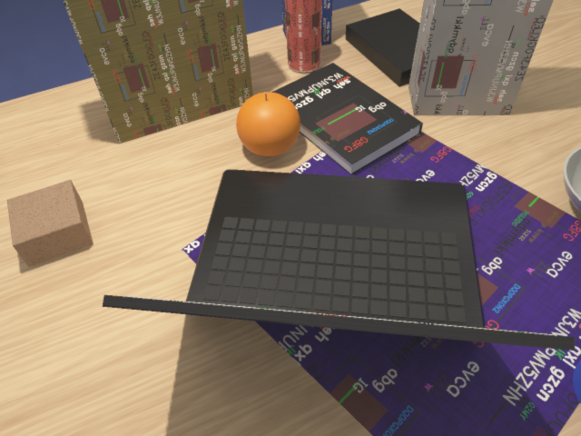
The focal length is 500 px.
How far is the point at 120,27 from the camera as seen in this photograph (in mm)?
582

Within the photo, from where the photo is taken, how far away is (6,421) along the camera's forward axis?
0.45m

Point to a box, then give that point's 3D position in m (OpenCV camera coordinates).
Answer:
(387, 43), at (0.152, -0.275, 0.784)

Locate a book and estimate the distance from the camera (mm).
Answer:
(349,117), 681 mm

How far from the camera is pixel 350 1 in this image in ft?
8.47

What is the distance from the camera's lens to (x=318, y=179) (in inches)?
24.38

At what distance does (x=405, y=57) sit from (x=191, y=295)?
489mm

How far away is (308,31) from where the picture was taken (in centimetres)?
72.9

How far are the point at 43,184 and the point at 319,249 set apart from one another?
37.3 centimetres

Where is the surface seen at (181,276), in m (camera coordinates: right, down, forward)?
(-0.120, 0.064, 0.548)

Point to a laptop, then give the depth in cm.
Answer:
(340,259), 54.0 cm

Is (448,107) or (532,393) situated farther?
(448,107)

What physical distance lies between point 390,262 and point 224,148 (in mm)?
283

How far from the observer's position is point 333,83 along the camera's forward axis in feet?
2.40

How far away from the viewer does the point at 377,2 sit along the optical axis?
923 millimetres

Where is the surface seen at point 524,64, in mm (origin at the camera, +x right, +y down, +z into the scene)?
(300, -198, 641)

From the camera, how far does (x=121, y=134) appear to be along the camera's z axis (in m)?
0.68

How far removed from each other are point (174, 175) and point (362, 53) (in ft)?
1.24

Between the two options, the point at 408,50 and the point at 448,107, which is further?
the point at 408,50

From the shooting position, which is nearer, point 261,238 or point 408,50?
point 261,238
